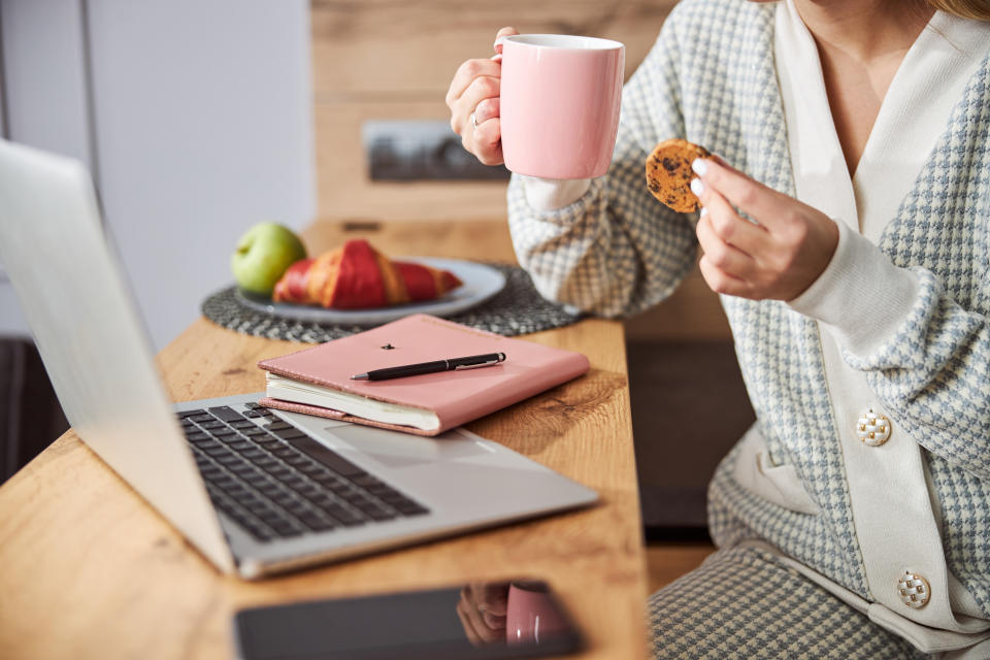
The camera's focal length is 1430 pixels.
Query: Tell me: the croissant or the pink notebook, which is nearer the camera?
Result: The pink notebook
Query: which one closer to camera, the woven placemat at (484,316) or the laptop keyboard?
Result: The laptop keyboard
Query: Real size comparison: the croissant versus the pink notebook. Which is bigger?
Result: The pink notebook
Query: In actual size, not how it looks in the picture, is the white plate or the woven placemat at (484,316) bigger?
Result: The woven placemat
Query: Tell me how far into the scene the white plate sits, measured from the camera.
Result: 1.27 metres
